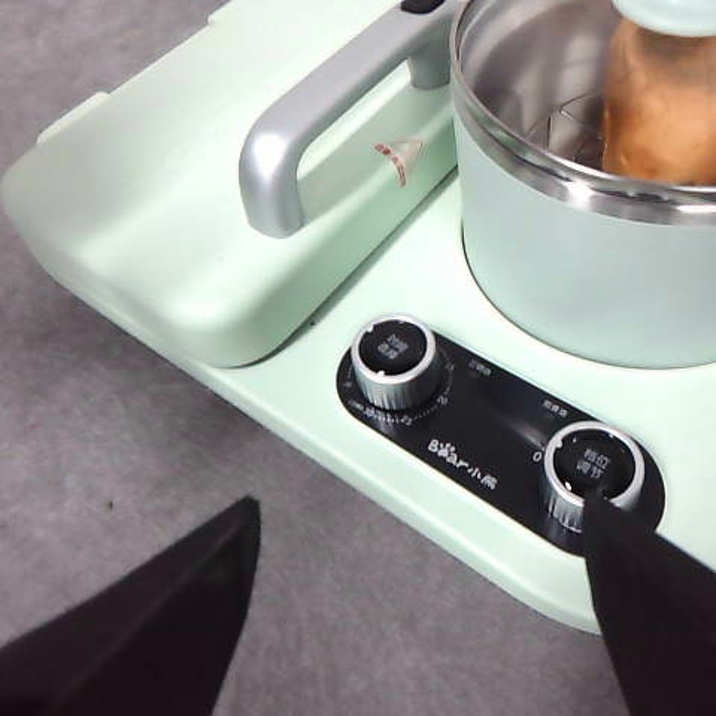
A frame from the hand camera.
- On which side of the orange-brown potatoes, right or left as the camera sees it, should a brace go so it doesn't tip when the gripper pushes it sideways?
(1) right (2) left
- 1
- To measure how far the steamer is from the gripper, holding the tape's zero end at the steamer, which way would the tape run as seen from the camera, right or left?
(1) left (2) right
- 1
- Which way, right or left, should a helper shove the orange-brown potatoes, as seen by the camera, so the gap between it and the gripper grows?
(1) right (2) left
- 1
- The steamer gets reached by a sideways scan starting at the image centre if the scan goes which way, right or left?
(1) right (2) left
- 1
